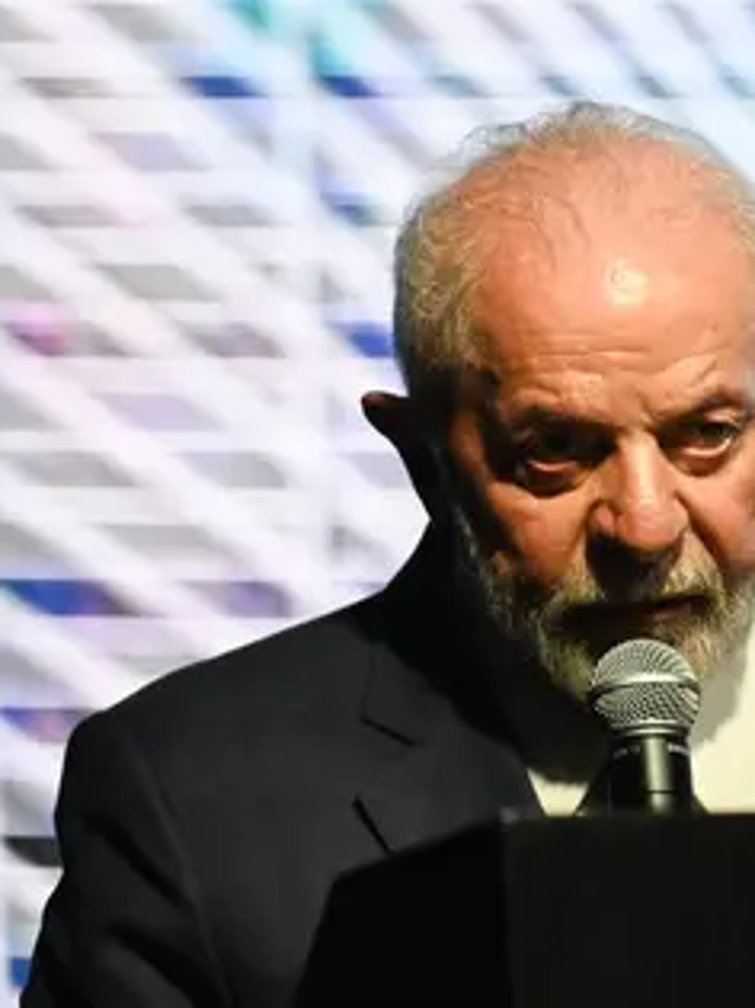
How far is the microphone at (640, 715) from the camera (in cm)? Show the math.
Opposite edges: (643, 638), (643, 813)
True size across the line of sight ≈ 10.5 cm
Size in pixels = 813 - 638 = 175 px
Focal length ≈ 7800 px
Depth = focal length * true size / size in pixels = 7800 * 10.5 / 175 = 468.0 cm
